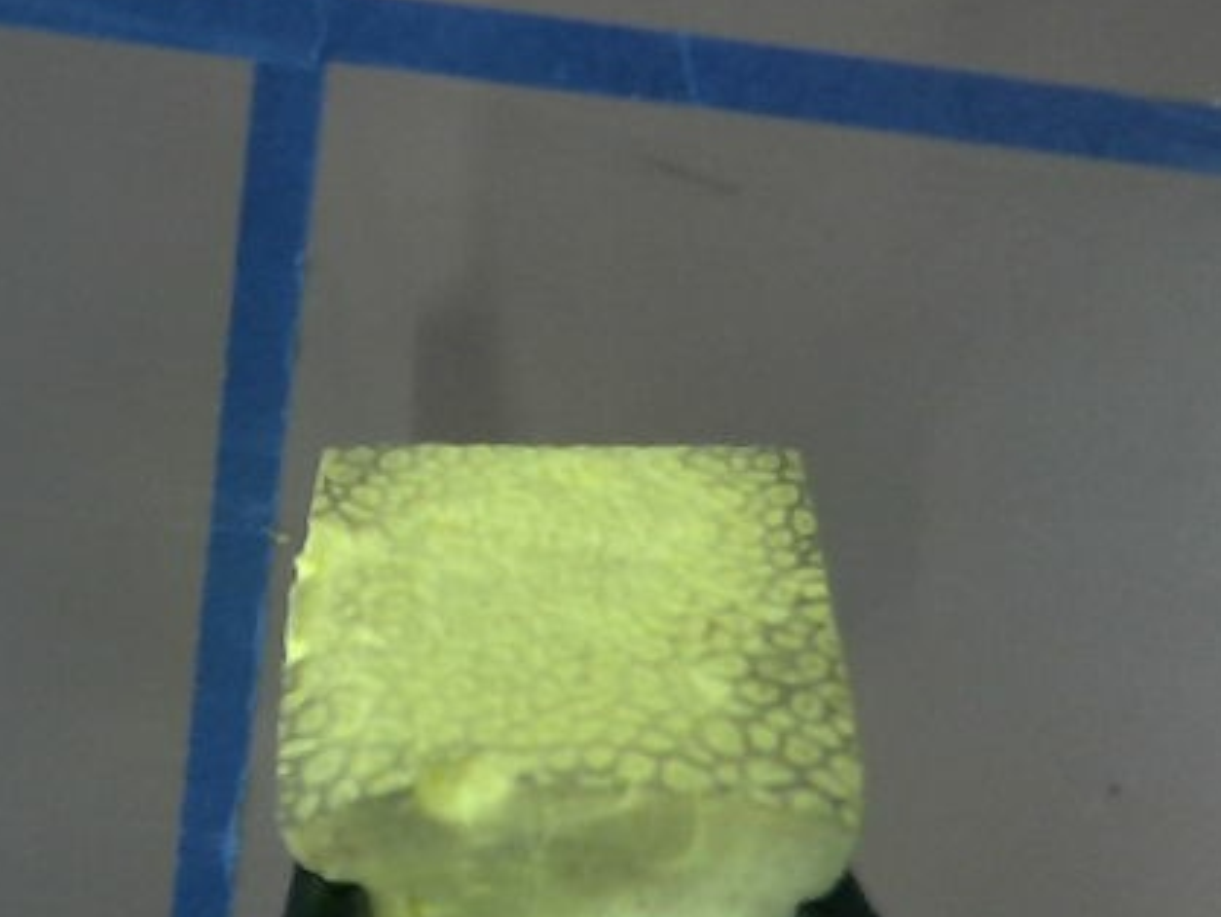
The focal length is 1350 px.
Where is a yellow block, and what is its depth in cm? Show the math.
Pixel: (562, 705)
Edge pixels: (278, 763), (863, 763)
Apparent span = 863 − 278 = 585 px
Physical span ≈ 5.7 cm
Depth = focal length × physical span / apparent span = 1350 × 5.7 / 585 = 13.2 cm
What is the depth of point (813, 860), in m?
0.128
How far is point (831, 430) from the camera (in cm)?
20.9
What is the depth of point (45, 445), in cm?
20.2
